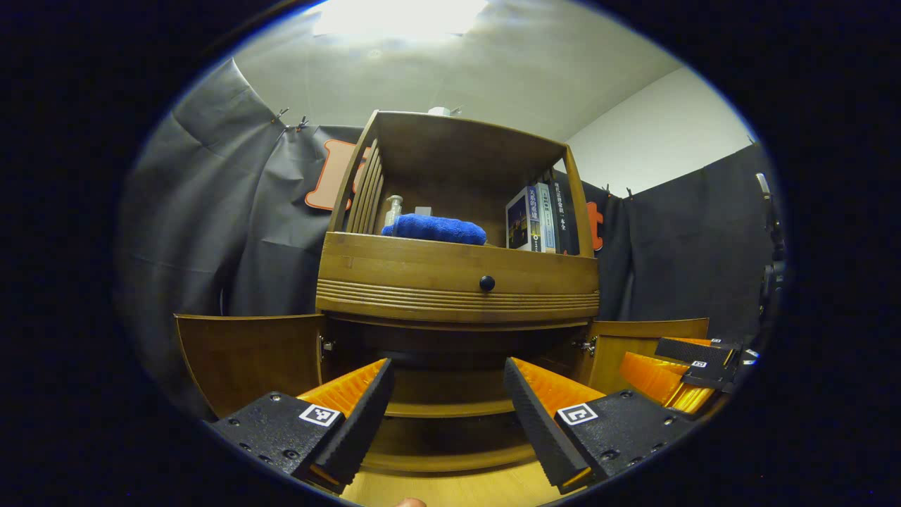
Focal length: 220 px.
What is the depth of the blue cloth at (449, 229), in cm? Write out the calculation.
True size: about 17.9 cm
Endpoints: (394, 224), (486, 233)
Size in the image = sqrt((486 - 394)^2 + (233 - 224)^2) = 92 px
Distance = focal length * true size / size in the image = 220 * 17.9 / 92 = 42.8 cm
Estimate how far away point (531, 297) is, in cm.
37.4
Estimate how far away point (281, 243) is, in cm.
58.5
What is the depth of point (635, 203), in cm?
94.6
